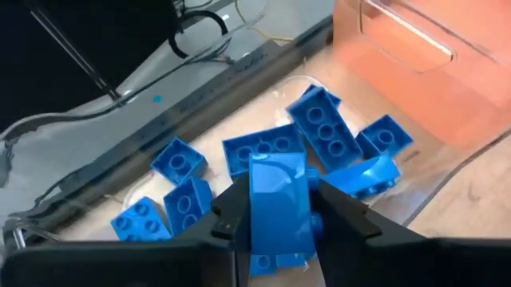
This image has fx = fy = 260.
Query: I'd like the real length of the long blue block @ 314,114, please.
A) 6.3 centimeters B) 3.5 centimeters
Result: A)
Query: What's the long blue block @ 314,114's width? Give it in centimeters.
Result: 3.1 centimeters
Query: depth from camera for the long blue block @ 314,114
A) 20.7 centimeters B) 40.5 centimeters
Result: A)
